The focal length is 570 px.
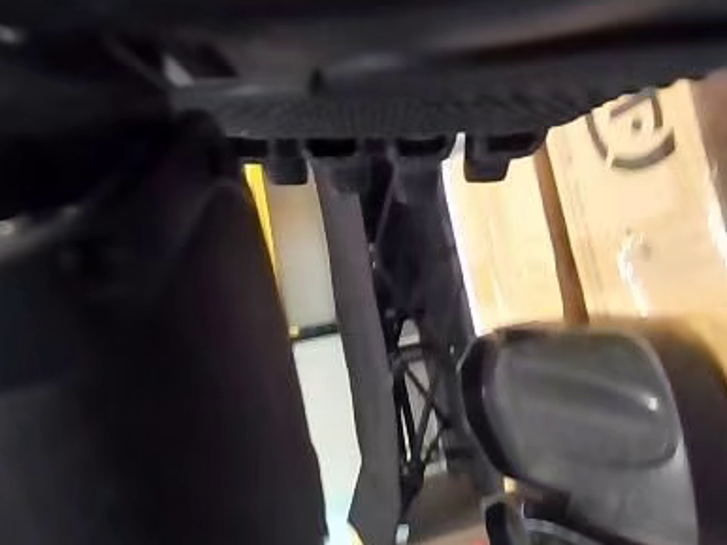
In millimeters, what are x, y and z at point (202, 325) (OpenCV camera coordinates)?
(-18, 6, 63)

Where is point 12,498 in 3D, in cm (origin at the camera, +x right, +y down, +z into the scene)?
(-3.1, 2.0, 5.1)

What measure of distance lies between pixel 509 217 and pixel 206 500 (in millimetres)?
464

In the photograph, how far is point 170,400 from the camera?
0.059m

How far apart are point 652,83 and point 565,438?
0.435 metres

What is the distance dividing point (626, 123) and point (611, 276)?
0.340 feet

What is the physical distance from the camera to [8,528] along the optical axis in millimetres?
52

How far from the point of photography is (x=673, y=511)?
0.359 meters

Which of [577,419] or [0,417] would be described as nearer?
[0,417]

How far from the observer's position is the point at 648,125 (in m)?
0.353

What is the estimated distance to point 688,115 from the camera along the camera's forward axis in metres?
0.326

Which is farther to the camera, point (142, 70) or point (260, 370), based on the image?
point (260, 370)

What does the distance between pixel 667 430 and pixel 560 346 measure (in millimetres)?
97

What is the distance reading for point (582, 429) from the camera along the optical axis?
0.434 m

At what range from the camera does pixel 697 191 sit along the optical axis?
330 millimetres

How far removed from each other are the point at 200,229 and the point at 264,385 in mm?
23

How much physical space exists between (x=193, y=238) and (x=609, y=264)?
392 millimetres

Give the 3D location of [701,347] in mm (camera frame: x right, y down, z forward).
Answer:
(193, 42, 345)

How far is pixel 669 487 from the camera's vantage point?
1.181 ft

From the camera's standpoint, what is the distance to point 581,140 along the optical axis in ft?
1.350

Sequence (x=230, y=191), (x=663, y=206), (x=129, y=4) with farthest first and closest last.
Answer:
1. (x=663, y=206)
2. (x=230, y=191)
3. (x=129, y=4)

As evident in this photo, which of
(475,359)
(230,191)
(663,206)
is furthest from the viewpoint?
(475,359)

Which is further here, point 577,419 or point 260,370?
point 577,419
